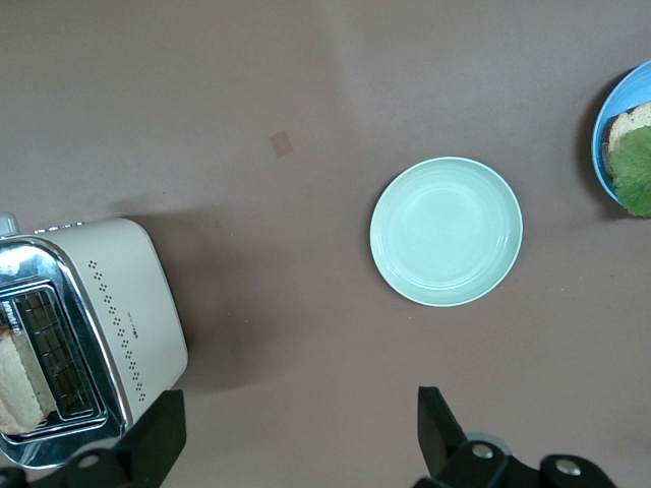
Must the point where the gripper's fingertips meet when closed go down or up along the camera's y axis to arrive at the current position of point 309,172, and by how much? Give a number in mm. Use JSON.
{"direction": "up", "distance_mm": 164}

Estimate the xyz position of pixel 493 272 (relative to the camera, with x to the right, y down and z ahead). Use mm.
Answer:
(223, 33, 531)

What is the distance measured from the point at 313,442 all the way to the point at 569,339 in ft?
1.34

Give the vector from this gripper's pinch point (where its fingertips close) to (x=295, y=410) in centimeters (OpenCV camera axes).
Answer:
(-4.0, 18.5, 43.6)

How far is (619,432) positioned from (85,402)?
72.6 centimetres

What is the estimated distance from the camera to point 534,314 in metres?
0.56

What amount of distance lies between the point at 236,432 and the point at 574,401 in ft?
1.69

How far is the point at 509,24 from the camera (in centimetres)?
48.6

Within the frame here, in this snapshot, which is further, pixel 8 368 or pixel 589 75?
pixel 589 75

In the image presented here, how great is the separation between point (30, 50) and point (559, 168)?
0.71 m

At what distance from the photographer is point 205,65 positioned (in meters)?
0.51

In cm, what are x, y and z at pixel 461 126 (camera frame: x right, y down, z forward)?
(17.2, -15.8, 51.1)

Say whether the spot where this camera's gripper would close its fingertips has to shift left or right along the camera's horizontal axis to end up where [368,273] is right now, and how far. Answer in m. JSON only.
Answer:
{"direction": "right", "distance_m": 0.066}

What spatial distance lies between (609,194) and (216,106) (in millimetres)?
522

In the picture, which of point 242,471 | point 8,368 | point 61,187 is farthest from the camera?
point 242,471

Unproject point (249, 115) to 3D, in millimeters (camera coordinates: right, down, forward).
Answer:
(-104, -175, 517)

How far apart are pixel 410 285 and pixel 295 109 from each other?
281 mm

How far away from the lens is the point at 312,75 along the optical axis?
19.87 inches

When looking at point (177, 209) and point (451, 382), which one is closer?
point (177, 209)

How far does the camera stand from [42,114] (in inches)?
20.72

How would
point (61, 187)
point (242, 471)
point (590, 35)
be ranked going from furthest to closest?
point (242, 471)
point (61, 187)
point (590, 35)

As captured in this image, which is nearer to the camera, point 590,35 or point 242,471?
point 590,35

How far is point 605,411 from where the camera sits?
0.58 m

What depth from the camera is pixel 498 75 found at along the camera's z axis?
0.50 metres

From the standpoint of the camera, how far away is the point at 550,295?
0.55m

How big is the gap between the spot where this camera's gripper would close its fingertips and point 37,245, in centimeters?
34.9

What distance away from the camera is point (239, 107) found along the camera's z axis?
51.5 centimetres
